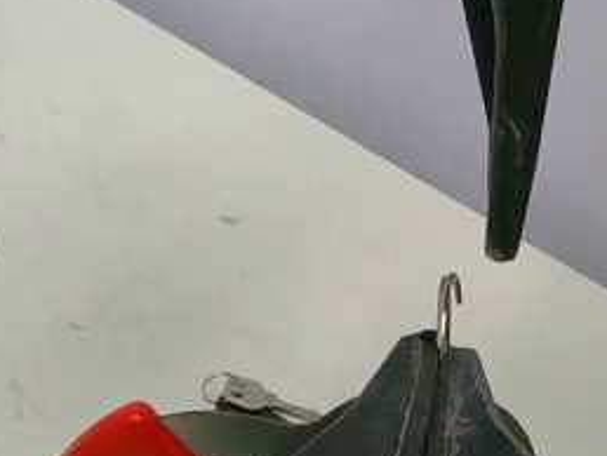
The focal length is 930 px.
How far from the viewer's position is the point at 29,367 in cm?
45.1

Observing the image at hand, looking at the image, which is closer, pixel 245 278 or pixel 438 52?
pixel 245 278

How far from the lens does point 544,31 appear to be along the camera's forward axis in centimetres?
14.8

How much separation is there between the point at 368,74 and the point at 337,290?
0.858 ft

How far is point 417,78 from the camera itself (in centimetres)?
75.5

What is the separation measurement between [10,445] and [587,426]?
322mm

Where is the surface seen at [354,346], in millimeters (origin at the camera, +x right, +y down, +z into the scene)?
(30, 68, 536)

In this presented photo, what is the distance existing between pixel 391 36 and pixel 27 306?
1.282 ft

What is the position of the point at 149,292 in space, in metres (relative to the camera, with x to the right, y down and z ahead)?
(-0.081, 0.035, 0.521)

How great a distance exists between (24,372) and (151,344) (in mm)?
65

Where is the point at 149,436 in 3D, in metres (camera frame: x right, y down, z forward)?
(-0.025, 0.035, 0.160)

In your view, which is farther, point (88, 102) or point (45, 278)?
point (88, 102)

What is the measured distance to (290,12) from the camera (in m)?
0.789

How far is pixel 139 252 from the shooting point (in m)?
0.546

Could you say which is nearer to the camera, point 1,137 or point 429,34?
point 1,137

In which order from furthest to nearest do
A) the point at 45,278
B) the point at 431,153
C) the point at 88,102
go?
the point at 431,153, the point at 88,102, the point at 45,278

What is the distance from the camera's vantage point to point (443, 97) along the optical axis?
2.460ft

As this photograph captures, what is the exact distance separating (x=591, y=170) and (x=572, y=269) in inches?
3.51

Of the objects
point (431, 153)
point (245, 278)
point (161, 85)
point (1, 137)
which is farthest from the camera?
point (431, 153)

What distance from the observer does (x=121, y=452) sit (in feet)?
0.529

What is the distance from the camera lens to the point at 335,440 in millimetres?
101

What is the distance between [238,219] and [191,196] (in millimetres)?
34

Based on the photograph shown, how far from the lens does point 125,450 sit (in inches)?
6.34
